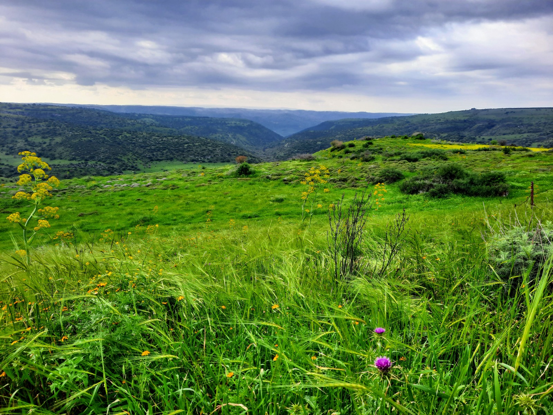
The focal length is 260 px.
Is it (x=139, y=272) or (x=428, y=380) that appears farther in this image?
(x=139, y=272)

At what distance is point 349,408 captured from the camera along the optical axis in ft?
5.27

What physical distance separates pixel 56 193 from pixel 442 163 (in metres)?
38.3

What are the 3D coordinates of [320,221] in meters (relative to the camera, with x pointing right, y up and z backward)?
(2.13, -0.68, -12.69)

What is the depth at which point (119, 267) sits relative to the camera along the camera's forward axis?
336 cm

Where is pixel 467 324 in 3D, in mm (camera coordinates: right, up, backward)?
(1337, -820, -1833)

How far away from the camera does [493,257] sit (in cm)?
307

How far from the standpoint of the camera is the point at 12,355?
1.55 m

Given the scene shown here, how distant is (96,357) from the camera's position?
1967 mm

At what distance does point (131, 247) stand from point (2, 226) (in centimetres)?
2022

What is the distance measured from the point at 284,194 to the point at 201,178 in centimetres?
1456

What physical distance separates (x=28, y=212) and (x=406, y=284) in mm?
28144

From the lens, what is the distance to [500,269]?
9.71 feet

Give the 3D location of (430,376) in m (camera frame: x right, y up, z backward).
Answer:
(0.93, -1.03, -1.59)

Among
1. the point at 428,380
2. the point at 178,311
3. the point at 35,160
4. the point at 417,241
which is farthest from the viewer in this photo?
the point at 35,160

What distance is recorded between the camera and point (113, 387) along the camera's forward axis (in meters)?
1.85

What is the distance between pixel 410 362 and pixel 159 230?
15067 millimetres

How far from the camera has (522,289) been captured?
2469 mm

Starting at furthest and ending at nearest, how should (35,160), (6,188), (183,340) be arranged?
(6,188)
(35,160)
(183,340)

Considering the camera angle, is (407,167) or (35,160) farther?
(407,167)

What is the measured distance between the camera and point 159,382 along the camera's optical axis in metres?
1.88

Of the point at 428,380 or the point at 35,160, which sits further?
the point at 35,160

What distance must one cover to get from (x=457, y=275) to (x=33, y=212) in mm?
6494
